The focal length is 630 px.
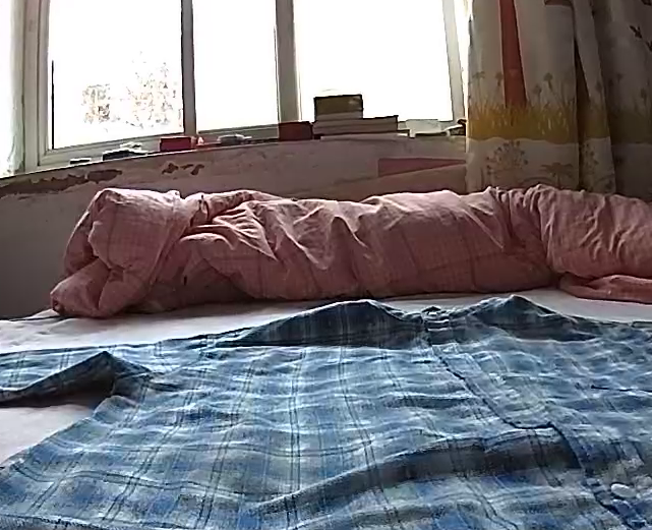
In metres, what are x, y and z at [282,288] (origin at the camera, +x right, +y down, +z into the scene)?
(-0.077, 0.041, 1.102)

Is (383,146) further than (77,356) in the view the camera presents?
Yes

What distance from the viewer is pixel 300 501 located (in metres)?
0.26

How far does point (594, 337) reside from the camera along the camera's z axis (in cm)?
63.6

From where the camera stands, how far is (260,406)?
442 mm

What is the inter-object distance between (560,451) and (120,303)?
0.89m

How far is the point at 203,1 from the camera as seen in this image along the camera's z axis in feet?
5.27

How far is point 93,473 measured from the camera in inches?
11.57

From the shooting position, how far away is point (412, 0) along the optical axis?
1.60m

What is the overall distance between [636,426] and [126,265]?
0.88 m

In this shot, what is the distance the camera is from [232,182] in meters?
1.45

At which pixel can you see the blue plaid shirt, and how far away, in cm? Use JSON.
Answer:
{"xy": [336, 495], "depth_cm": 26.5}

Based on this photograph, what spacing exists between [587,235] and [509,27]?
55.4 centimetres

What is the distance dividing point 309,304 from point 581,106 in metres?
0.77

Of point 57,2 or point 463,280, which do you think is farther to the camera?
point 57,2

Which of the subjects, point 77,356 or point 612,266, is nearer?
point 77,356

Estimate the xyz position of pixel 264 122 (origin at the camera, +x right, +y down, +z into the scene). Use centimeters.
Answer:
(-16.0, -37.9, 162.2)

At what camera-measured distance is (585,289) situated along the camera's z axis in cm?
103.2
